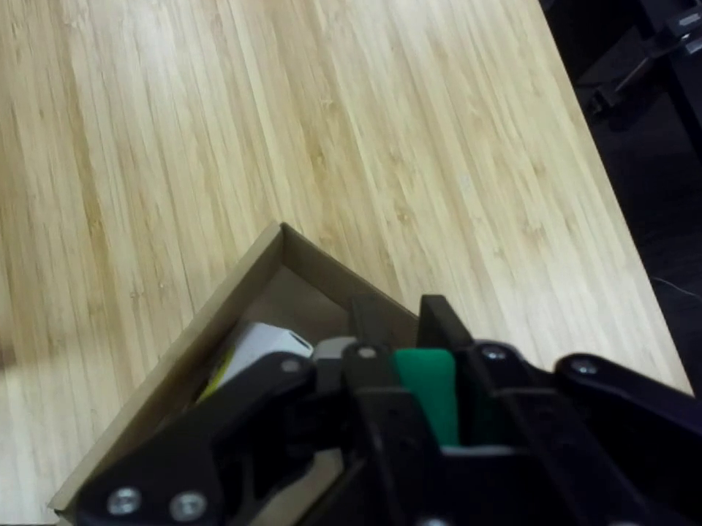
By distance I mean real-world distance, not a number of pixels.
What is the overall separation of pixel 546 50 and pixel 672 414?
0.302m

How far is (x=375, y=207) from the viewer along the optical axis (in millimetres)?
316

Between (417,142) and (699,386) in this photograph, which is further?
(699,386)

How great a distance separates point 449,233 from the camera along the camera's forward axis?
0.319m

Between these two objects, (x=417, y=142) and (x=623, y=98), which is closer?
(x=417, y=142)

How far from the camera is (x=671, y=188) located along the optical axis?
135.7 cm

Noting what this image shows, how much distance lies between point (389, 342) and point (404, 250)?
180 mm

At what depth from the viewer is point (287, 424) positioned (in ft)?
0.377

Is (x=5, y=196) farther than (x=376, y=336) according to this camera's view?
Yes

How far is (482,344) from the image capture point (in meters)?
0.134

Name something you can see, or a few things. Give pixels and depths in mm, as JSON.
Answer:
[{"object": "green box", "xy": [432, 391], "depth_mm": 133}]

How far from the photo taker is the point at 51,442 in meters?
0.269

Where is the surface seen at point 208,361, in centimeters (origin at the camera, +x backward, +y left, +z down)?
(-28.0, 7.6, 5.3)

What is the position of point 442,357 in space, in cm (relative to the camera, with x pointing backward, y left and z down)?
(-13.7, -2.3, 2.4)

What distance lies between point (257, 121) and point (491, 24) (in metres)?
0.165

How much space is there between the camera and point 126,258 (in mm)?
292

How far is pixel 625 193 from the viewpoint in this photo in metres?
1.349

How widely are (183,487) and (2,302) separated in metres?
0.257
